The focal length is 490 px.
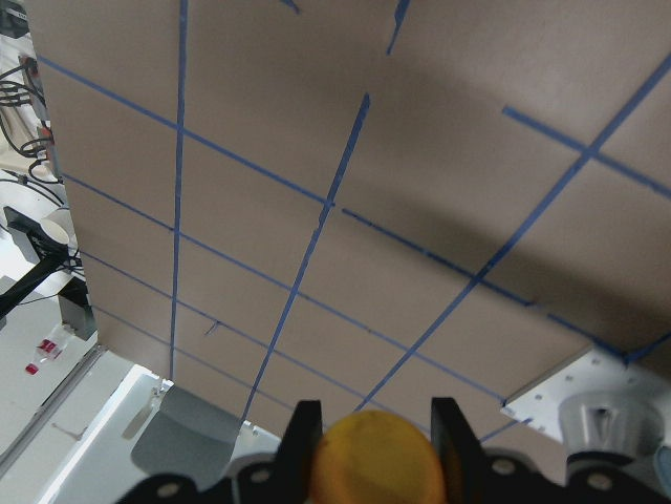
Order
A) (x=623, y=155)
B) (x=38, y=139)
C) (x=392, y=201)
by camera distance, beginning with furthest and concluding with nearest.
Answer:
(x=38, y=139), (x=392, y=201), (x=623, y=155)

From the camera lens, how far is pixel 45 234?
3.933 feet

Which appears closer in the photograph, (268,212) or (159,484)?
(159,484)

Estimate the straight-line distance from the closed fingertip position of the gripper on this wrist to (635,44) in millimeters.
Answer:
440

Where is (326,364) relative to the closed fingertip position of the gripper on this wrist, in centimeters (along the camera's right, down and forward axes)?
(-3.5, 18.1, 87.2)

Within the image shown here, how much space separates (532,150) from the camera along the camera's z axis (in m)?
0.534

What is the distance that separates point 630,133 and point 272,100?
40.2cm

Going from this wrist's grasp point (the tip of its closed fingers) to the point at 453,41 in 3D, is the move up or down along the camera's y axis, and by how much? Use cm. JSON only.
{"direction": "up", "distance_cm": 26.7}

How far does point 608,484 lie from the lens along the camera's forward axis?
101 mm

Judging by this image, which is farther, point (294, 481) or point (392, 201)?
point (392, 201)

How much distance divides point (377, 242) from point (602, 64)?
1.192 ft

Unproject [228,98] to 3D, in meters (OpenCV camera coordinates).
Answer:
(-0.142, -0.200, 0.633)

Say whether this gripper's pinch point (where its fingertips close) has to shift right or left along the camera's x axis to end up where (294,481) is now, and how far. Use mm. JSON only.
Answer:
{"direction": "left", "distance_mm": 22}

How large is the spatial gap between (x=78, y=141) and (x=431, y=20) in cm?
62.1

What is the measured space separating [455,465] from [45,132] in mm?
1010

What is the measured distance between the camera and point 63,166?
2.874 ft

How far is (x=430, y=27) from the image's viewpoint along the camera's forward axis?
483mm

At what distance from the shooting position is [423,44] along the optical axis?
497mm

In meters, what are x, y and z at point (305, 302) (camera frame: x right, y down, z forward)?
(-0.059, 0.093, 0.897)

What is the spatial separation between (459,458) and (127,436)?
8.248 ft

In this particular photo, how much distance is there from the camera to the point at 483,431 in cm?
98.3

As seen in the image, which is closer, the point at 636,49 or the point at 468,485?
the point at 468,485

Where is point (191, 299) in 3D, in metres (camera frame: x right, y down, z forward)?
(-0.314, 0.102, 1.046)

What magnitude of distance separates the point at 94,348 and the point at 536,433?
1194 millimetres

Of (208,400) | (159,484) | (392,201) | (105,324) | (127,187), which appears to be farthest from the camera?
(208,400)

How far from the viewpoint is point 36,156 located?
3.135 ft

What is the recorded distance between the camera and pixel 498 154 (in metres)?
0.552
